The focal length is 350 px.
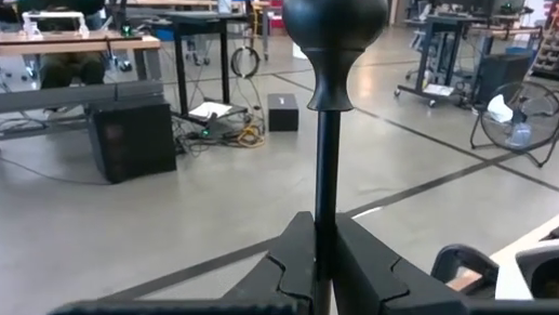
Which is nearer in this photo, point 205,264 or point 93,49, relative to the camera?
point 205,264

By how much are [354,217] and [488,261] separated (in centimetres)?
168.4

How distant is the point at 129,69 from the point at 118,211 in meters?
1.91

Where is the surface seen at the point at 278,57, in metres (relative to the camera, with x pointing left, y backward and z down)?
(0.012, -5.658, -1.592)

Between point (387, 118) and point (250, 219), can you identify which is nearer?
point (250, 219)

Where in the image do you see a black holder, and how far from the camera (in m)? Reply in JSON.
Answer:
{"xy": [328, 131], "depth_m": 0.094}

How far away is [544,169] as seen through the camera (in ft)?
8.53

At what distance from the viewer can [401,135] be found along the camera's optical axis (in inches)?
124.84

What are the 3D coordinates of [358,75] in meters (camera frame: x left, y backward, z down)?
(-1.155, -5.104, -1.197)

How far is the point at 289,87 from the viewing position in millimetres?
4285

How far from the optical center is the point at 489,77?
3785 millimetres

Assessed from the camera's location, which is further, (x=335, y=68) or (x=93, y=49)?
(x=93, y=49)

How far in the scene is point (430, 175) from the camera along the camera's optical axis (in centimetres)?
249.4

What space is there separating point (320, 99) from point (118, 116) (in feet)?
7.53

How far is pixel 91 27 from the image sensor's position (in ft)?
8.48

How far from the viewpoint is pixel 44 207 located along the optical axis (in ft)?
6.75

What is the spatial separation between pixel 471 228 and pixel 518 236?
0.24 m

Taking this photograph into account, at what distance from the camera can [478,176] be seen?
2491mm
